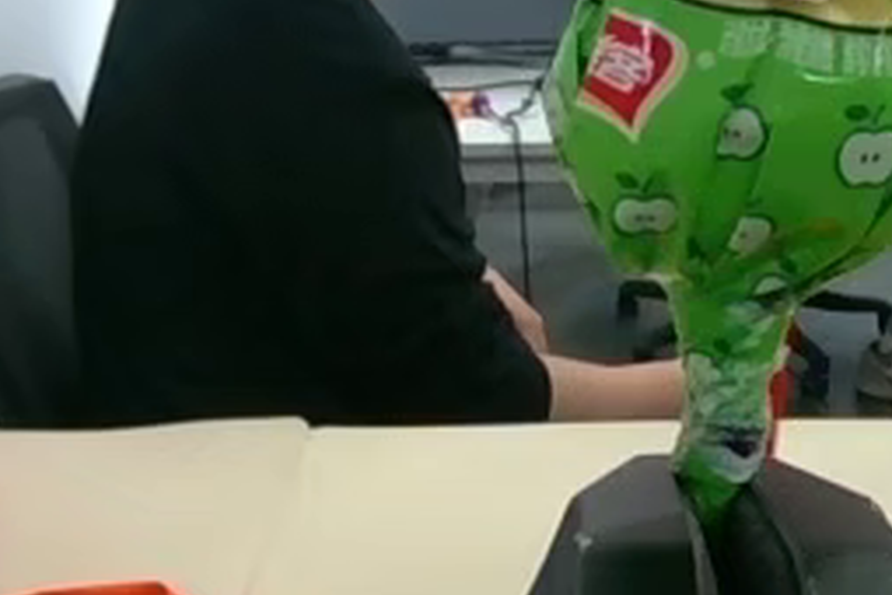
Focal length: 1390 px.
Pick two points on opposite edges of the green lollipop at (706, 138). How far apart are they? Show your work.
Real size ≈ 2.8 cm
Opposite edges: (560, 43), (880, 251)
Size in pixels = √((880 − 560)² + (251 − 43)²) = 382 px
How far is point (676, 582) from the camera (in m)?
0.080
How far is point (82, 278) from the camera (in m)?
0.973
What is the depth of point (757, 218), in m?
0.093
